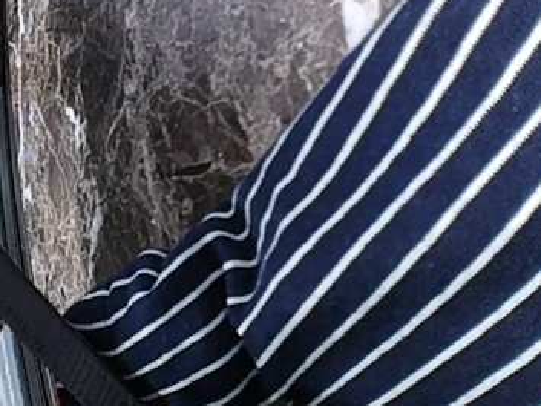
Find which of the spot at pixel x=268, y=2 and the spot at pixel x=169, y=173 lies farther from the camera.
the spot at pixel x=169, y=173
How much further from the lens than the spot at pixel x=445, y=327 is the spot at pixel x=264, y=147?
0.038 metres
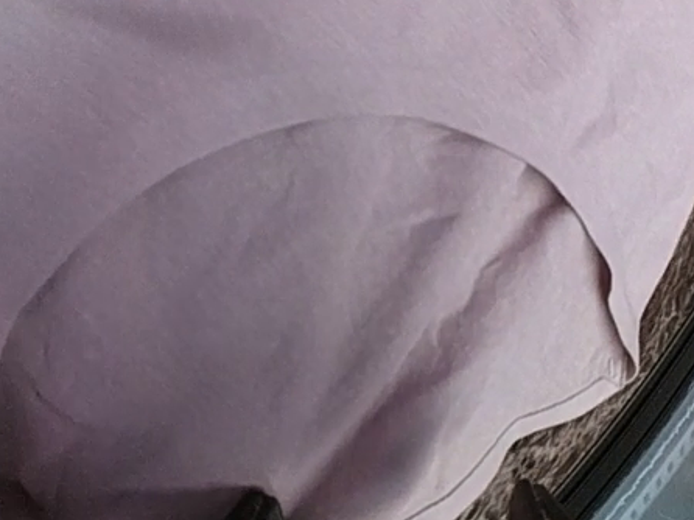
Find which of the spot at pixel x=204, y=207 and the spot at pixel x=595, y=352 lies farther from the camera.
the spot at pixel x=595, y=352
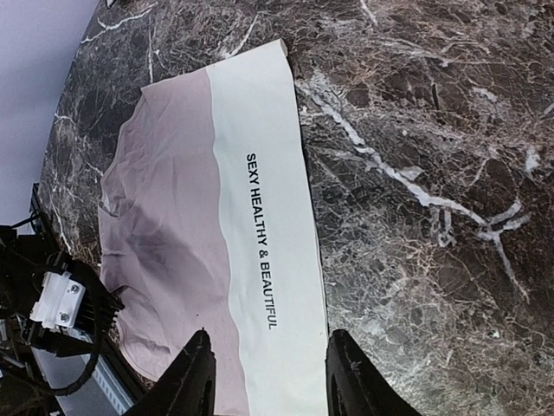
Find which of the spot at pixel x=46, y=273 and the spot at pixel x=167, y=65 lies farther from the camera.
the spot at pixel x=167, y=65
